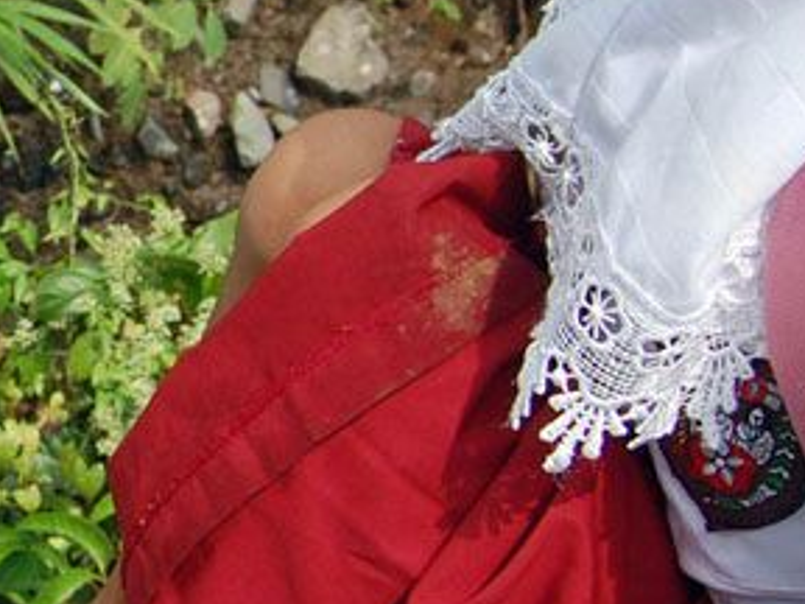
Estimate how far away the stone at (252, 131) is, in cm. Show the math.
Opposite edges: (239, 91), (261, 164)
Actual size: about 13.4 cm
Apparent size = sqrt((261 - 239)^2 + (164 - 91)^2) = 76 px
Focal length: about 2400 px
Distance = focal length * actual size / apparent size = 2400 * 13.4 / 76 = 423.2 cm
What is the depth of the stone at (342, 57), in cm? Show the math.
Opposite edges: (347, 0), (346, 102)
Actual size: about 18.6 cm
Apparent size = sqrt((347 - 346)^2 + (102 - 0)^2) = 102 px
Distance = focal length * actual size / apparent size = 2400 * 18.6 / 102 = 437.6 cm
